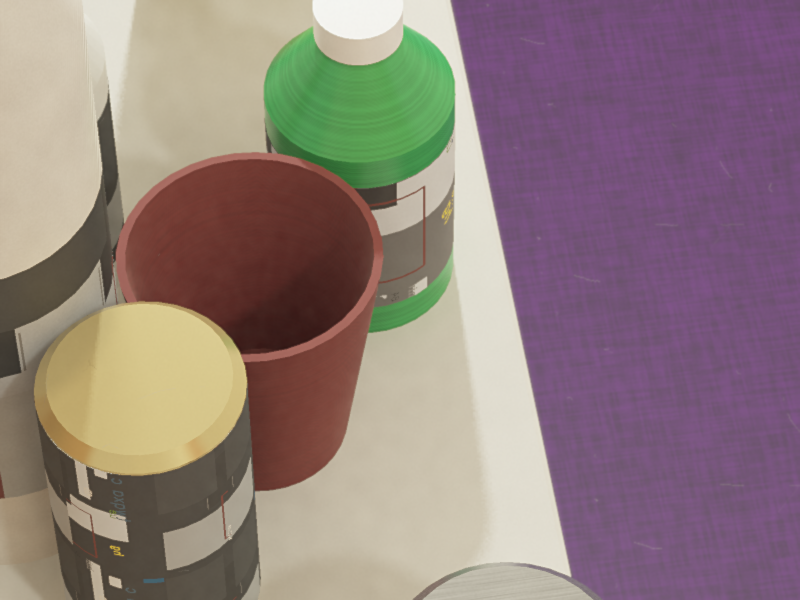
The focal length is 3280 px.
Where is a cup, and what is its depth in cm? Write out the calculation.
Position in the image: (267, 290)
Endpoints: (187, 166), (351, 405)
Span in the image = √((351 - 187)² + (405 - 166)²) = 290 px
Real span ≈ 9.9 cm
Distance from the camera = focal length × real span / span in the image = 3280 × 9.9 / 290 = 112.0 cm
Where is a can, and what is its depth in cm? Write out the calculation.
Position in the image: (149, 457)
Endpoints: (44, 461), (251, 447)
Span in the image = √((251 - 44)² + (461 - 447)²) = 207 px
Real span ≈ 6.5 cm
Distance from the camera = focal length × real span / span in the image = 3280 × 6.5 / 207 = 103.0 cm
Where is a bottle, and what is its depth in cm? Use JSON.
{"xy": [376, 137], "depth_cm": 109.9}
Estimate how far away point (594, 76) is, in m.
2.285
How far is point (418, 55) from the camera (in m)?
1.106
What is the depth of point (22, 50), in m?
0.936
